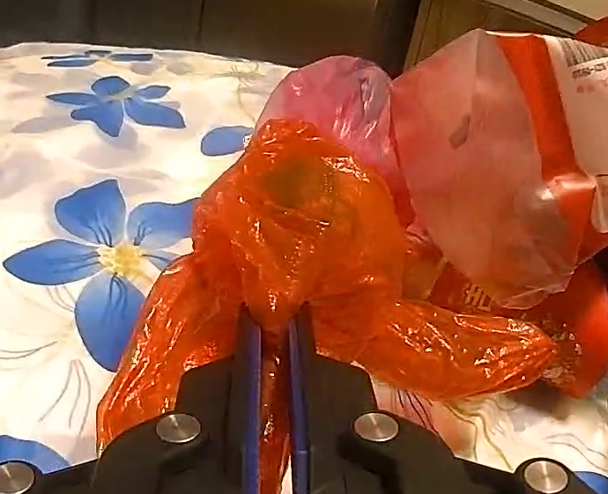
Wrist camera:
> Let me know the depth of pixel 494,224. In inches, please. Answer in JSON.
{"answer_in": 6.3}
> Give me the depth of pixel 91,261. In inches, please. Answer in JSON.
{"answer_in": 8.3}
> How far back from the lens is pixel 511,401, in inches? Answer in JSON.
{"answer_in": 8.3}
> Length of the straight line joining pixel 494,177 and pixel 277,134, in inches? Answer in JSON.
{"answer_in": 2.6}
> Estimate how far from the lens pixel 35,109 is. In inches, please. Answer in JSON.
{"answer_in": 12.3}
